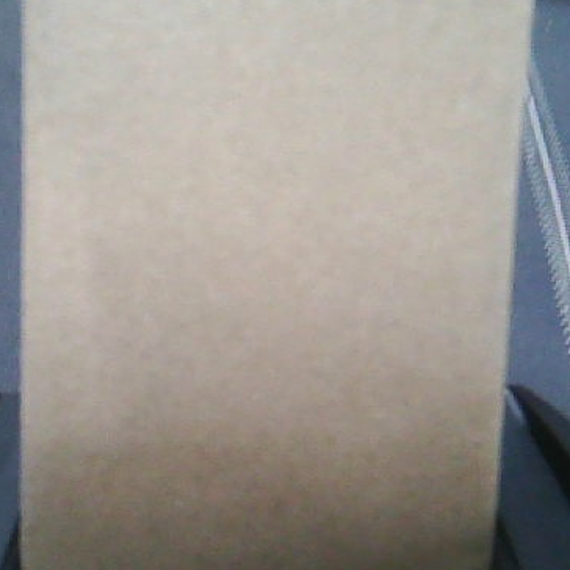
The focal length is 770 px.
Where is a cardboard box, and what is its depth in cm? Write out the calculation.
Pixel: (274, 257)
Opposite edges: (24, 255), (512, 255)
Span in pixels = 512 - 24 = 488 px
Real span ≈ 4.8 cm
Distance from the camera = focal length × real span / span in pixels = 770 × 4.8 / 488 = 7.6 cm
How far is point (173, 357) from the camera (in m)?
0.075
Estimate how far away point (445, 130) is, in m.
0.073
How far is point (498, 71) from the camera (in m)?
0.073
